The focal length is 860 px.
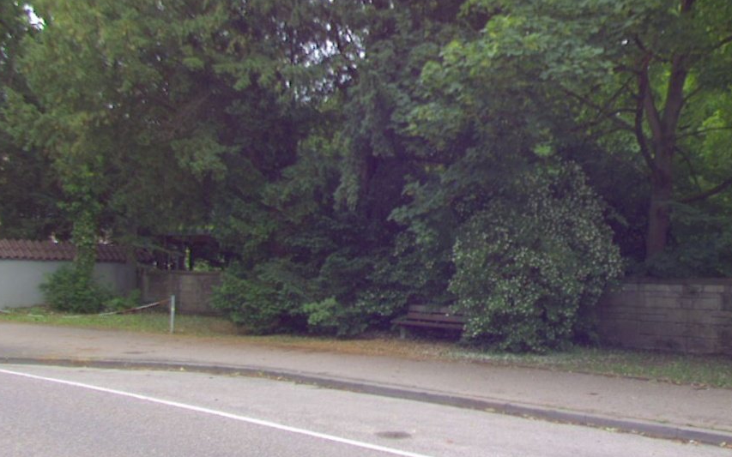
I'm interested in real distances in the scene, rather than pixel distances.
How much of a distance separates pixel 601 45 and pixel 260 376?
634 cm

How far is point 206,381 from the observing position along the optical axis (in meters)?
11.7

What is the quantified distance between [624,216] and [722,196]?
7.96ft

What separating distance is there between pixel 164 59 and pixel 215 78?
4.43 feet

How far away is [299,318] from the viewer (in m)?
17.5

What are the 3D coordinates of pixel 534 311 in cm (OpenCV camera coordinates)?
(270, 129, 1351)

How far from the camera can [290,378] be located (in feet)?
38.5

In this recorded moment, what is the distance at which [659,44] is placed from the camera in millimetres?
12194

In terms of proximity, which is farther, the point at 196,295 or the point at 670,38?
the point at 196,295

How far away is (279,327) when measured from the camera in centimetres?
1781

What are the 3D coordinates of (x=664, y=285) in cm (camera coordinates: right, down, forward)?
(529, 100, 1478)

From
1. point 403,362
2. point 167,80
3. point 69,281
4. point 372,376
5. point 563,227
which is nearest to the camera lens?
point 372,376

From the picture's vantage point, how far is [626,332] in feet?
49.9

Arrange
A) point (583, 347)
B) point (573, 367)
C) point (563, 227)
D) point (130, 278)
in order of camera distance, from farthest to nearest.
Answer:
point (130, 278) > point (583, 347) > point (563, 227) > point (573, 367)

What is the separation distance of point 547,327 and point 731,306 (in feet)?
10.3

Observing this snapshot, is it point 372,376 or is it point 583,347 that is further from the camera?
point 583,347

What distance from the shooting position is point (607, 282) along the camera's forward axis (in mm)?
14764

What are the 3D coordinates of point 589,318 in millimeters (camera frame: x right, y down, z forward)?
(4213, 1640, 15800)

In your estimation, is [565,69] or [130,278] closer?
[565,69]

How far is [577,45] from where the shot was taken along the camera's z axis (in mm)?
10329

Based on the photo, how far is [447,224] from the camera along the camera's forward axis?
13945 mm

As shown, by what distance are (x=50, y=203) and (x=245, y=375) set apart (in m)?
16.0

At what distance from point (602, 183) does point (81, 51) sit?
10.2 m
